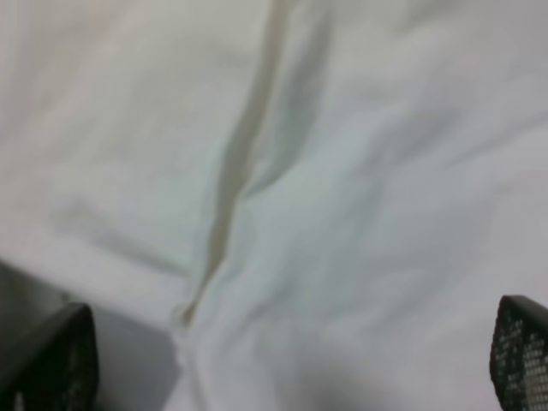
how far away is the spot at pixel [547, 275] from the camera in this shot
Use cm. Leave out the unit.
19.1
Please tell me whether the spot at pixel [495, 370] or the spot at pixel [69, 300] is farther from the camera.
spot at pixel [69, 300]
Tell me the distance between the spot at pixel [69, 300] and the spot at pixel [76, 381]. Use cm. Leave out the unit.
17.1
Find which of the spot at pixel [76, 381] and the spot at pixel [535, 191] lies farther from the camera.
spot at pixel [535, 191]
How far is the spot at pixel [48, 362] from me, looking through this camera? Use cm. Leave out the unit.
9.6
